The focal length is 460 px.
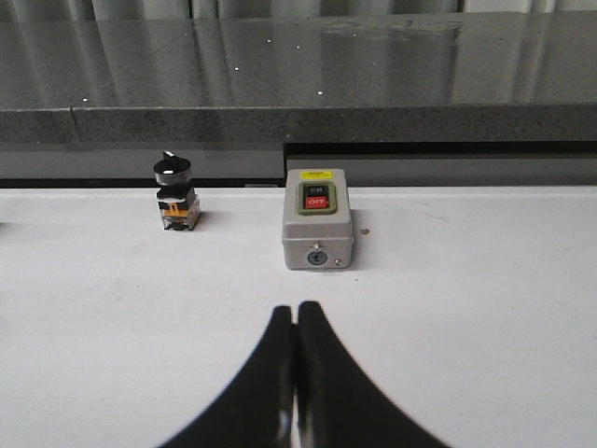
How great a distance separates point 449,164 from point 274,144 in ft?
0.627

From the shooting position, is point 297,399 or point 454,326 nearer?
point 297,399

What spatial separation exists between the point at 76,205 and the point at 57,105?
0.350 ft

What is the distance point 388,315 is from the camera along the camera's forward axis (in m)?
0.342

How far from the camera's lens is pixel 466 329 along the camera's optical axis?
32.8 centimetres

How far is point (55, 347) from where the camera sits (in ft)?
1.079

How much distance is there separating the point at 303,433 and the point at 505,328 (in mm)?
281

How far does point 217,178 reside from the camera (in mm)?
531

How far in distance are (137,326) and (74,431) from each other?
85 millimetres

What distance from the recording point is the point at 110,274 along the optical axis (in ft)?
1.302

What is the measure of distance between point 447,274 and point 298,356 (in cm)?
31.8

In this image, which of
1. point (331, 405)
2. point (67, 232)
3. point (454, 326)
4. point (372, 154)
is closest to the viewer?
point (331, 405)

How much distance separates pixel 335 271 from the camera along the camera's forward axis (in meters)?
0.389

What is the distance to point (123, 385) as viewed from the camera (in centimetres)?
29.9

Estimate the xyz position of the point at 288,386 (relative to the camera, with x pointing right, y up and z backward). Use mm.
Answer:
(-1, -29, -77)

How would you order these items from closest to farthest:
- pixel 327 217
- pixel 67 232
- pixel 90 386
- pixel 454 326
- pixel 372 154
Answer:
pixel 90 386 → pixel 454 326 → pixel 327 217 → pixel 67 232 → pixel 372 154

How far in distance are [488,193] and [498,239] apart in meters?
0.087

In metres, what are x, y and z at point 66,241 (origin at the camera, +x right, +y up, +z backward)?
(-0.219, -0.027, -0.443)

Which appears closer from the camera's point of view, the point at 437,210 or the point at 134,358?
the point at 134,358

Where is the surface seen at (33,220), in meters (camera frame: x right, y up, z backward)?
(-0.271, -0.008, -0.478)

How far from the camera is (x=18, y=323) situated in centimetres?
35.0

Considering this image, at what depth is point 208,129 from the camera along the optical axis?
0.479 meters

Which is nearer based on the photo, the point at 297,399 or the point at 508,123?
the point at 297,399
